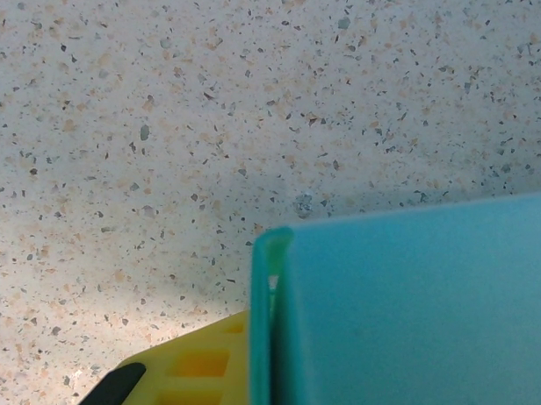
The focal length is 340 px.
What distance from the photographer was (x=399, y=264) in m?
0.12

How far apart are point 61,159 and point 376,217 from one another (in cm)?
11.8

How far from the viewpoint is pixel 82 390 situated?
0.12 metres

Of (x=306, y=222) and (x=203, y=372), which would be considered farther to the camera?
(x=306, y=222)

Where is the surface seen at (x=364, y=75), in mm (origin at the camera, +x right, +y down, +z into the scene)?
(36, -48, 130)

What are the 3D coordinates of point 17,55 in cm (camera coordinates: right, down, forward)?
(-9.0, -5.2, 12.1)

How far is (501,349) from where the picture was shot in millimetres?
112

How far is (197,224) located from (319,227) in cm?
4.5

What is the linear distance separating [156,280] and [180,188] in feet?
0.11

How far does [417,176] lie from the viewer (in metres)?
0.13

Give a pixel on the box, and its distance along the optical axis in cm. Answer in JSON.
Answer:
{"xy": [414, 309], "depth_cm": 11.7}

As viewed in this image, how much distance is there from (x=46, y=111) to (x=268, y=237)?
91mm

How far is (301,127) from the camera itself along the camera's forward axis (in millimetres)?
128

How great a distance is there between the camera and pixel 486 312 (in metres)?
0.12

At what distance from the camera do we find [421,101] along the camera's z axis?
0.13 m

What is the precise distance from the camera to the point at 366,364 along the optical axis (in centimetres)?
6.8

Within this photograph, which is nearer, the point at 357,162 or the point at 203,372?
the point at 203,372
